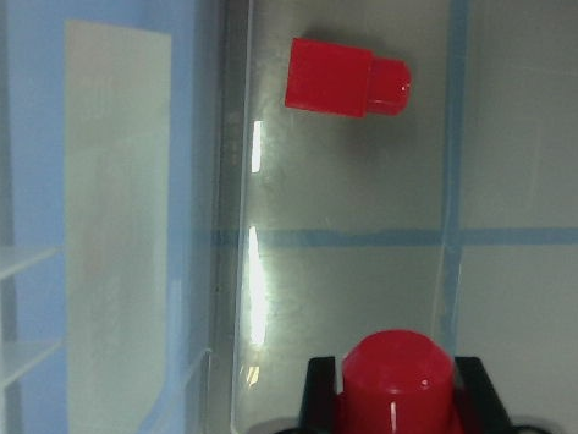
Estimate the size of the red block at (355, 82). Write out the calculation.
Actual size ≈ 5.5 cm
Edges: (288, 71), (408, 91)
Apparent size = √((408 − 288)² + (91 − 71)²) = 122 px
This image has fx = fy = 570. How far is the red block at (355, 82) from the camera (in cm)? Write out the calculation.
Distance = focal length × actual size ÷ apparent size = 570 × 5.5 ÷ 122 = 25.7 cm
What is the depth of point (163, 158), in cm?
22.2
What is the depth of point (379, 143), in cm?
29.5
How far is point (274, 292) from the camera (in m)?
0.309
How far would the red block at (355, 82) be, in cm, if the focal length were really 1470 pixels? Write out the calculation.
Distance = focal length × actual size ÷ apparent size = 1470 × 5.5 ÷ 122 = 66.3 cm
